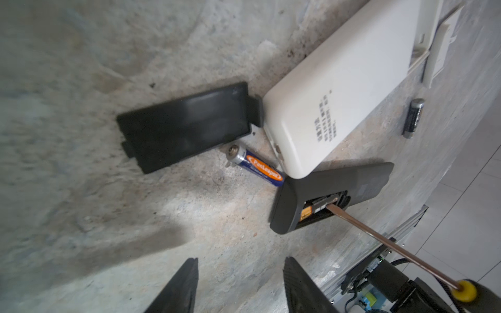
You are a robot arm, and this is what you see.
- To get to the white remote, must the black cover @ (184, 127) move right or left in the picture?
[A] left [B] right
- [B]
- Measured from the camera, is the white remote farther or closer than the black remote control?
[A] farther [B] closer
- [B]
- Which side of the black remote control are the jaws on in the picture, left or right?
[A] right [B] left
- [B]
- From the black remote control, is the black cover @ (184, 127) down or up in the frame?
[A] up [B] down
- [A]
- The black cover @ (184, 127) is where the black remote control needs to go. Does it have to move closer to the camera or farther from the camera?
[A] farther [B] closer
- [B]
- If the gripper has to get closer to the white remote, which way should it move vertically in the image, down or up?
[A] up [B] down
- [A]
